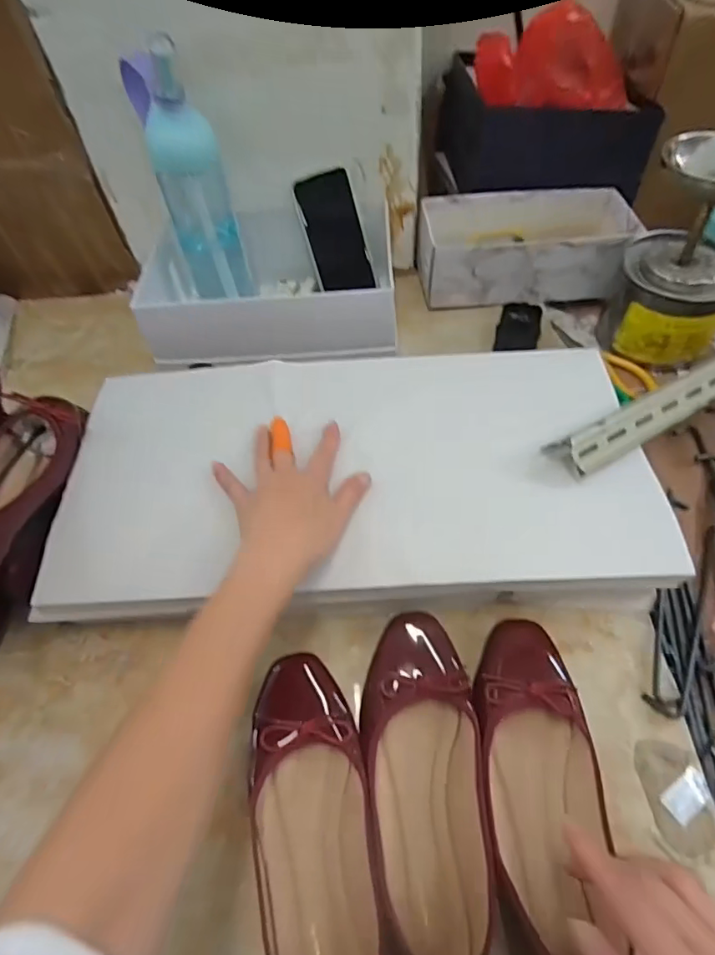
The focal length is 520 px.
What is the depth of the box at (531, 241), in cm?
72.2
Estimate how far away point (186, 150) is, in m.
0.591
